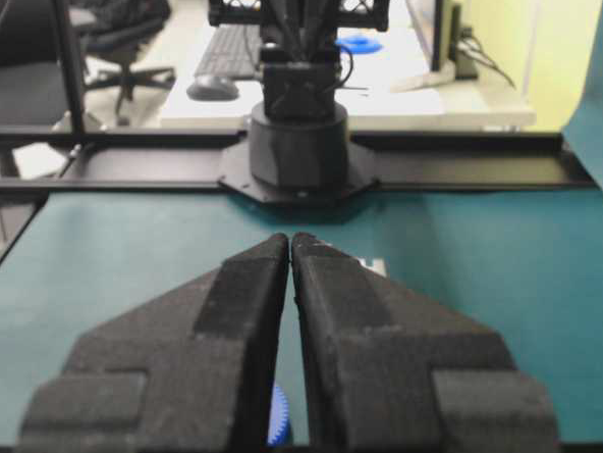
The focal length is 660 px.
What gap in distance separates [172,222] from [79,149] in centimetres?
17.5

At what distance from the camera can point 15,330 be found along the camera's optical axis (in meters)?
0.388

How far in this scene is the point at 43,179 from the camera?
55.8 centimetres

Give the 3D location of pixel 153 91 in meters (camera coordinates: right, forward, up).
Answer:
(-0.644, 2.885, 0.587)

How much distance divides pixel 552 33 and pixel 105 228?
58.27 inches

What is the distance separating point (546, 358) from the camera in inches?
14.15

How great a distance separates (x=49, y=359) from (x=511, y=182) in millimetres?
374

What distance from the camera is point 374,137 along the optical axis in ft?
2.003

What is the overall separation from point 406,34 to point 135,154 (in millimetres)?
776

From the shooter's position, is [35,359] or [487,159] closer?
[35,359]

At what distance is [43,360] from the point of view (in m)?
0.366

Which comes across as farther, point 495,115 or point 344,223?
point 495,115

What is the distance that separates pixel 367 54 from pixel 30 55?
34.96 inches

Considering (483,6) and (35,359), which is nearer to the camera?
(35,359)

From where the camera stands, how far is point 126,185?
54.3cm

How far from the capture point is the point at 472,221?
1.605 ft

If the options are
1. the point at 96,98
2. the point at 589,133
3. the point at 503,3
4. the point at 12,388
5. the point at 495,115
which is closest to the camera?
the point at 12,388

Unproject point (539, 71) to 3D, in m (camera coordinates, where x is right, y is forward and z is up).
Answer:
(0.624, 1.738, 0.405)

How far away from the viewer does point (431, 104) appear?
0.921 metres

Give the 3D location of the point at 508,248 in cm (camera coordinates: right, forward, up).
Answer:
(14.4, 45.8, -1.5)

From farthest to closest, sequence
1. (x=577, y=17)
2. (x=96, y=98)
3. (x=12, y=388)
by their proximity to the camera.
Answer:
(x=96, y=98) > (x=577, y=17) > (x=12, y=388)

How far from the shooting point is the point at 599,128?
1.739 feet

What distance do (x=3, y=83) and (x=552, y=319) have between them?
143.4 cm
